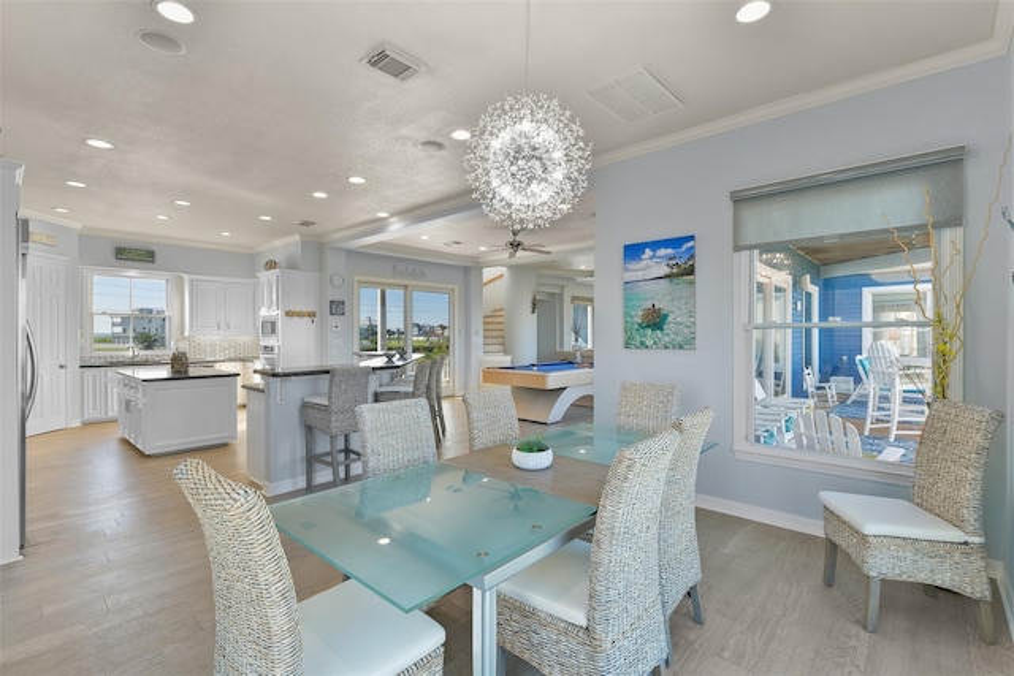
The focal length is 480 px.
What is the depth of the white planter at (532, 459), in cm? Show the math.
Endpoints: (511, 458), (553, 458)
Physical size ≈ 19.6 cm
Size in the image = 553 - 511 = 42 px
Distance = focal length · physical size / size in the image = 480 · 19.6 / 42 = 224.0 cm
